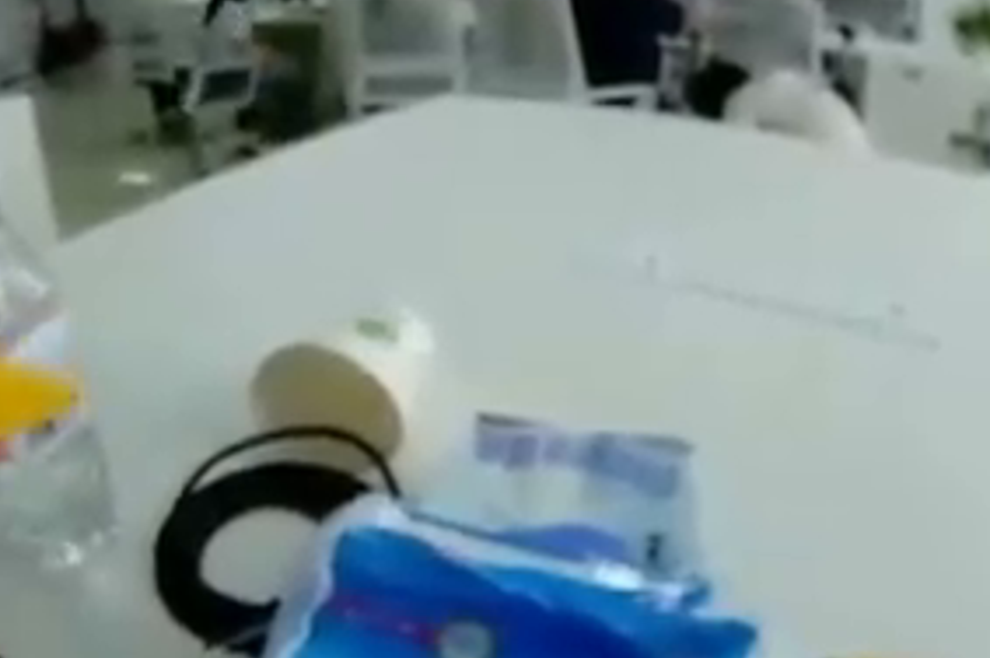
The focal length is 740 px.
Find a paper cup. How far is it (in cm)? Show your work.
Position in the image: (362, 379)
Endpoints: (275, 353), (424, 391)
Size in pixels = √((424 - 275)² + (391 - 353)²) = 154 px
True size ≈ 6.8 cm
Depth = focal length · true size / size in pixels = 740 · 6.8 / 154 = 32.7 cm
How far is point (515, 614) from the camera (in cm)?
20.3
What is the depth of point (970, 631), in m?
0.216
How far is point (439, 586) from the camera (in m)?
0.203
